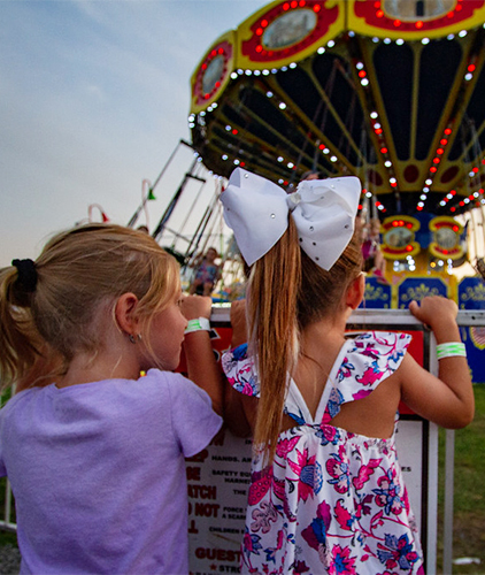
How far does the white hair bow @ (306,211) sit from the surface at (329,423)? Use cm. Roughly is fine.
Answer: 28
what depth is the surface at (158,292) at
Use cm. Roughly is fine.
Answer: 75
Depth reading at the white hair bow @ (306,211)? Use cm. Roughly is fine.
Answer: 76
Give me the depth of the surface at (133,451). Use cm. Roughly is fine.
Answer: 70
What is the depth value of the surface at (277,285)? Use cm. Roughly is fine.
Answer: 75
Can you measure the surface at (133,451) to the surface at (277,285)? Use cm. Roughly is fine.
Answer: 27
